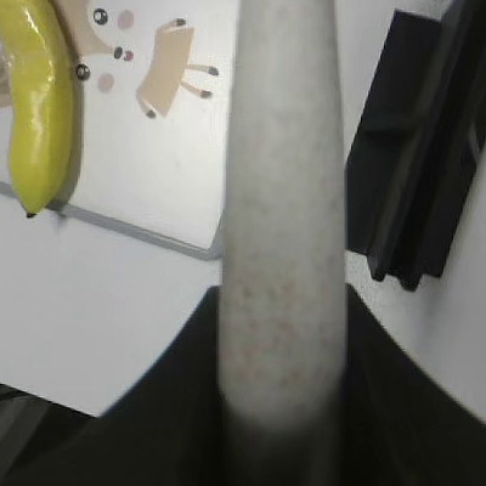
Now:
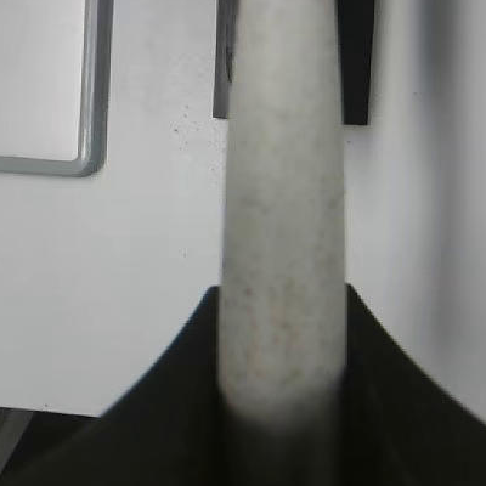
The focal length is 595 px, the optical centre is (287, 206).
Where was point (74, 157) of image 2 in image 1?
[209, 246]
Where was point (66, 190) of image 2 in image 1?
[195, 269]
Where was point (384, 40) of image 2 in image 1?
[470, 220]
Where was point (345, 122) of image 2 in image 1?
[425, 274]
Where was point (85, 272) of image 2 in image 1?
hidden
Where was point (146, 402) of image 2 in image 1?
on the gripper
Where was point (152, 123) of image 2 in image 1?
hidden
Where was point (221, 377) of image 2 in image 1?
on the gripper
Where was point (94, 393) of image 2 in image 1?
hidden
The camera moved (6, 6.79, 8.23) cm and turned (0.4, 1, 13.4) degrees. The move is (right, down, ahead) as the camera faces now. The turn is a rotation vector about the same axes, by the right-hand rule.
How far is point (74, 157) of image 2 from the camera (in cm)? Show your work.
Match in image 1: (209, 246)
Lens distortion: small
Corrected for the turn = (209, 246) rotated by (-0.4, -1, -13.4) degrees = (210, 268)
Shift in x = 210 - 74 = 136 px
Pixels from centre = 210 - 287 = -77 px
Depth = (focal length × move right - pixels from centre × move ahead) / shift = (595 × 6 - (-77) × 8.23) / 136 = (3570 - (-633.71)) / 136 = 4203.71 / 136 = 30.9 cm
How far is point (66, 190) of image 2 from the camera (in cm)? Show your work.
Match in image 1: (195, 269)
Lens distortion: small
Corrected for the turn = (195, 269) rotated by (-0.4, -1, -13.4) degrees = (202, 294)
Shift in x = 202 - 66 = 136 px
Pixels from centre = 202 - 287 = -85 px
Depth = (focal length × move right - pixels from centre × move ahead) / shift = (595 × 6 - (-85) × 8.23) / 136 = (3570 - (-699.55)) / 136 = 4269.55 / 136 = 31.4 cm
